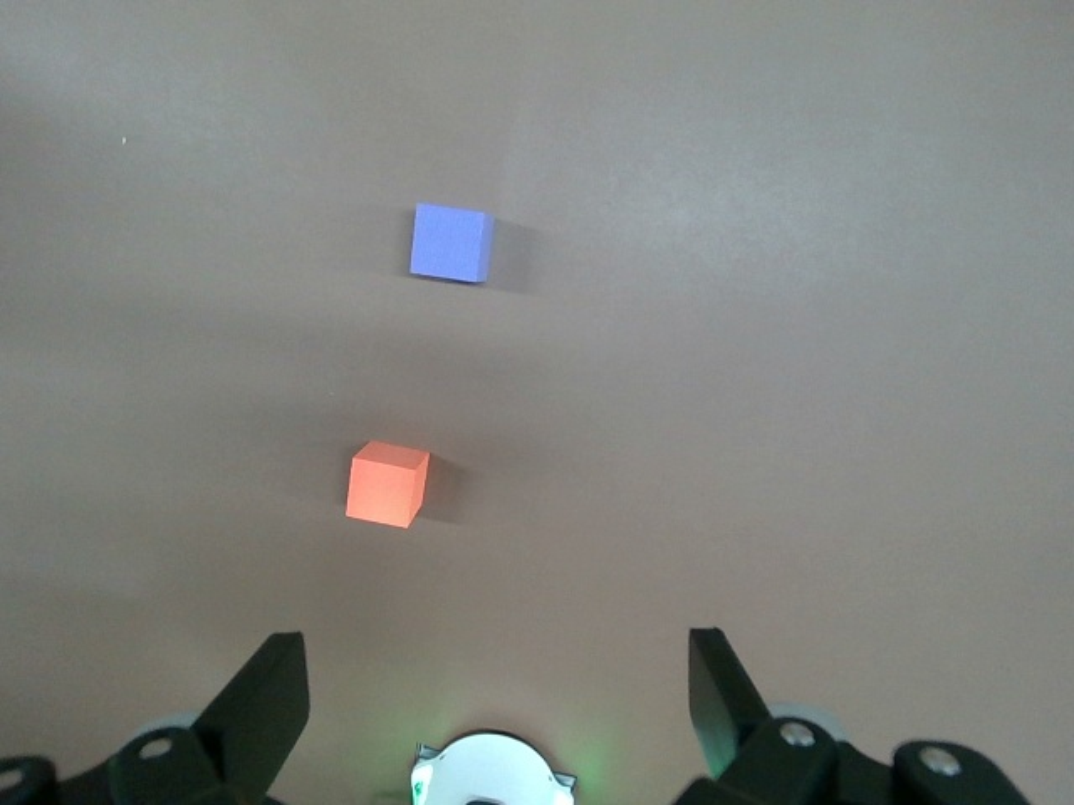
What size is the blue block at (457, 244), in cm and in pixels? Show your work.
Real span ≈ 6.7 cm
Endpoints: (413, 238), (490, 249)
Span in the image = √((490 - 413)² + (249 - 238)²) = 78 px
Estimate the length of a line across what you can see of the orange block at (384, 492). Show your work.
Real span ≈ 7.6 cm
Endpoints: (379, 521), (393, 445)
Span in the image = √((393 - 379)² + (521 - 445)²) = 77 px
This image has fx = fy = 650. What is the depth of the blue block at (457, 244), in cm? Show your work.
Depth = focal length × real span / span in the image = 650 × 6.7 / 78 = 55.8 cm
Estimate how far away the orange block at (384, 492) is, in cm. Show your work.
Depth = focal length × real span / span in the image = 650 × 7.6 / 77 = 64.2 cm
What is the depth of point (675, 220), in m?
0.60
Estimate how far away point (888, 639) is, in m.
0.67
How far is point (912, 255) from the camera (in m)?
0.59
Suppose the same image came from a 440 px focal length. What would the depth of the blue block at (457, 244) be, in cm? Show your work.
Depth = focal length × real span / span in the image = 440 × 6.7 / 78 = 37.8 cm
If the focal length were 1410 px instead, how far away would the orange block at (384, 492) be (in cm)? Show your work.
Depth = focal length × real span / span in the image = 1410 × 7.6 / 77 = 139.2 cm
